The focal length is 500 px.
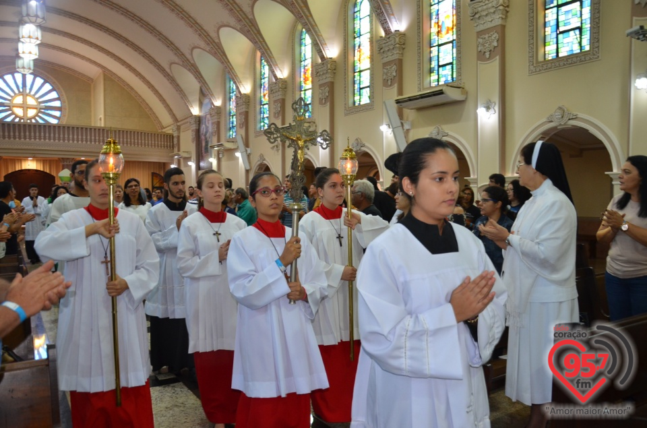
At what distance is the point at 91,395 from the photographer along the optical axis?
3168 millimetres

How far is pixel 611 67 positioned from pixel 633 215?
19.4 feet

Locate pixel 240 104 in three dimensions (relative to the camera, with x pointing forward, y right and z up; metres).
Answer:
(20.17, -3.31, 4.37)

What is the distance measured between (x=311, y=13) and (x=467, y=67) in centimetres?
550

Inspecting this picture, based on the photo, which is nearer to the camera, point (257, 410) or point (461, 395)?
point (461, 395)

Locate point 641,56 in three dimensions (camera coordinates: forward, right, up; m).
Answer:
(8.32, 5.25, 2.59)

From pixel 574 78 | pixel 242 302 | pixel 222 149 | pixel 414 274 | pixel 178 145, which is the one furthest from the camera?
pixel 178 145

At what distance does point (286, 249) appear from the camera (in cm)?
295

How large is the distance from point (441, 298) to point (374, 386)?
51 centimetres

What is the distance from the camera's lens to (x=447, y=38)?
11.9m

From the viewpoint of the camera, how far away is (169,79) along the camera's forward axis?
23.1 meters

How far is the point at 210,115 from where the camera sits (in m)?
22.4

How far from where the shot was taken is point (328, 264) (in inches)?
155

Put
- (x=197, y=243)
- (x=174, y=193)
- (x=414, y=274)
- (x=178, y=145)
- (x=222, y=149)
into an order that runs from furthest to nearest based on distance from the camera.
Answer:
(x=178, y=145)
(x=222, y=149)
(x=174, y=193)
(x=197, y=243)
(x=414, y=274)

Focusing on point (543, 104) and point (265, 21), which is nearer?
point (543, 104)

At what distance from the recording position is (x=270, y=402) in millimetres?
3072

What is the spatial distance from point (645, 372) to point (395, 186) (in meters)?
3.58

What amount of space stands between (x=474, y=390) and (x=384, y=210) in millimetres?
4017

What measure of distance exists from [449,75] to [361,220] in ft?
28.6

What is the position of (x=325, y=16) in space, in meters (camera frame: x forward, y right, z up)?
(14.95, 0.05, 5.86)

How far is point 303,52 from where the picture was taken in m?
17.2

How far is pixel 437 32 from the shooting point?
39.8 feet

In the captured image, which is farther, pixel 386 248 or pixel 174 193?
pixel 174 193
